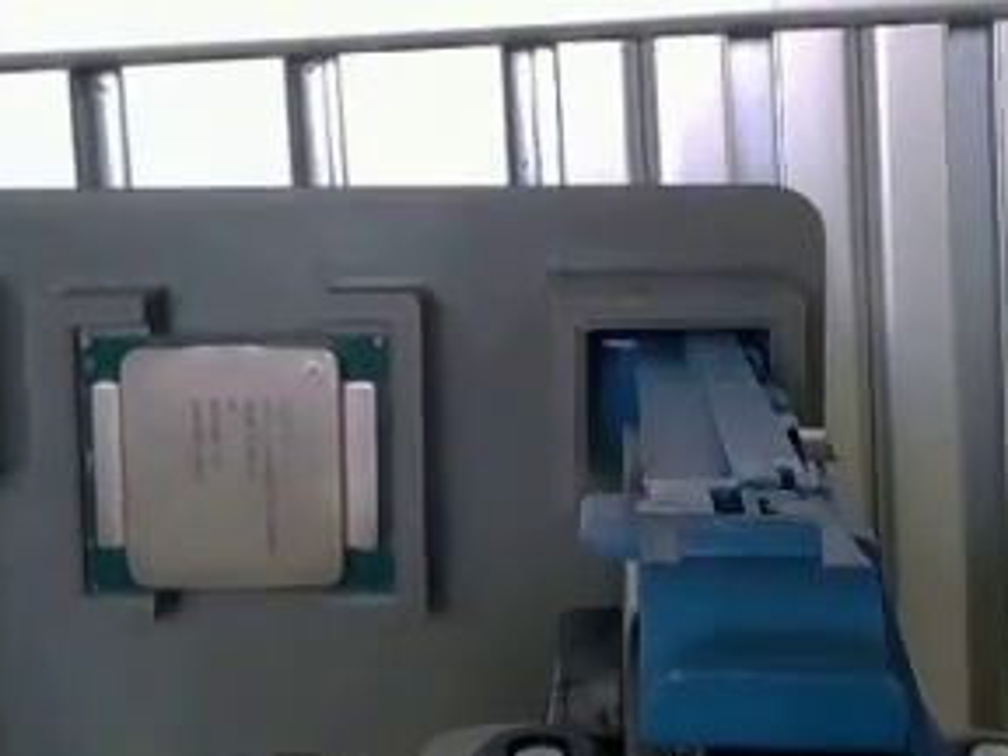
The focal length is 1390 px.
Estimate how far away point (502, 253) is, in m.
0.242
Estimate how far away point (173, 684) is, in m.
0.246
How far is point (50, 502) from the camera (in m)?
0.242
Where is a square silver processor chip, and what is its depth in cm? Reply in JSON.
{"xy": [232, 432], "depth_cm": 23.5}
